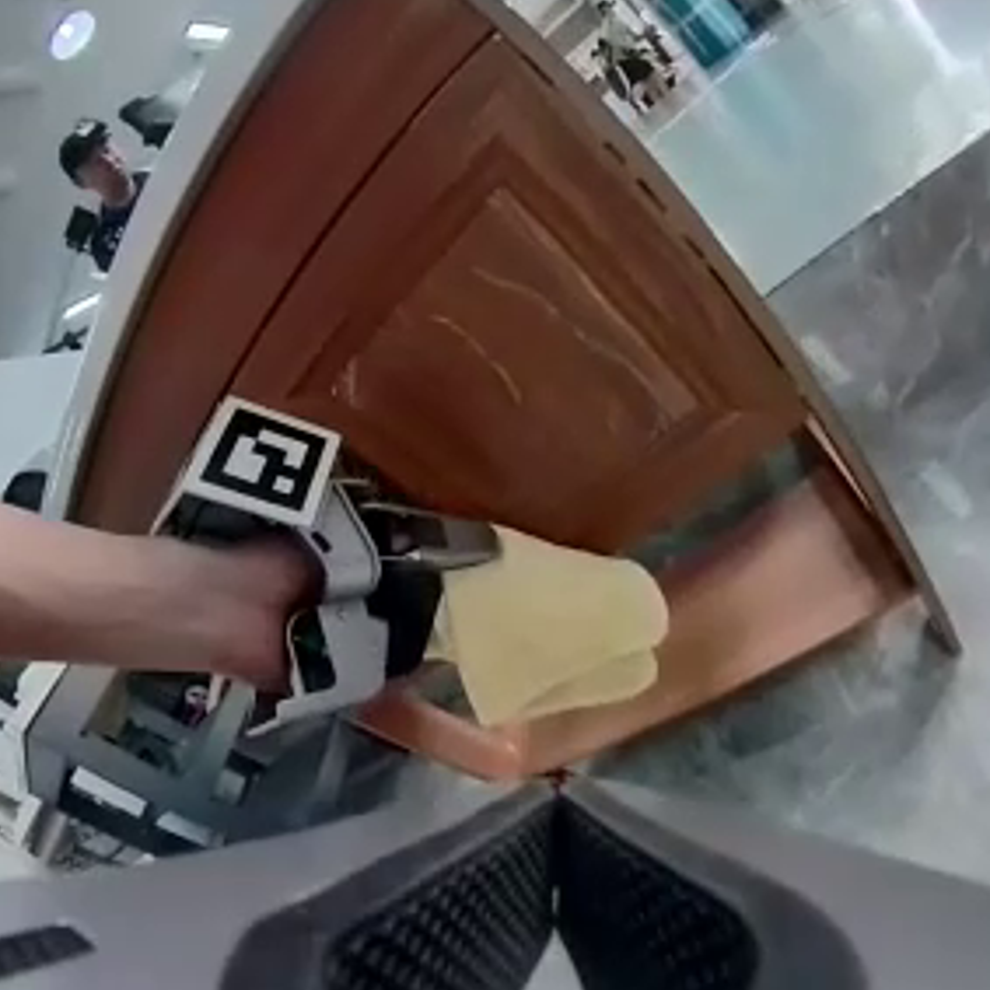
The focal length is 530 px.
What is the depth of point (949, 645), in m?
0.484
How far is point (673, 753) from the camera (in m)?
0.699
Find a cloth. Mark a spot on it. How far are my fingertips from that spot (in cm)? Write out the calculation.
Where the fingertips would meet: pixel (526, 774), depth ≈ 10.7 cm
Cloth: pixel (540, 631), depth ≈ 33.7 cm
Ahead = object depth − fingertip depth = 33.7 − 10.7 = 23.0 cm
Right of the fingertips ≈ -0.5 cm
Down from the fingertips ≈ 1.5 cm
Total distance = √(ahead² + right² + down²) = √(23.0² + (-0.5)² + 1.5²) = 23.1 cm
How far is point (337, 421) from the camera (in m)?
0.333
